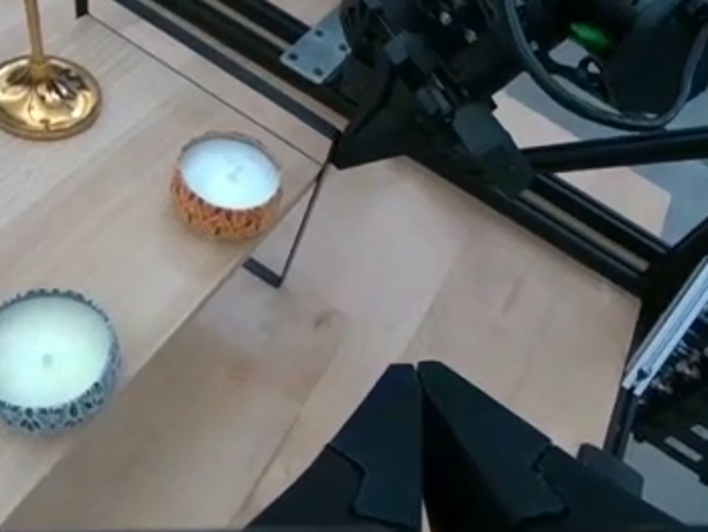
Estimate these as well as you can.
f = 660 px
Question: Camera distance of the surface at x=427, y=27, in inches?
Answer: The camera is 14.7 in from the surface at x=427, y=27.

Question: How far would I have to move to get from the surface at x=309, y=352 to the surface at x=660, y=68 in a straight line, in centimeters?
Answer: roughly 31.9 cm

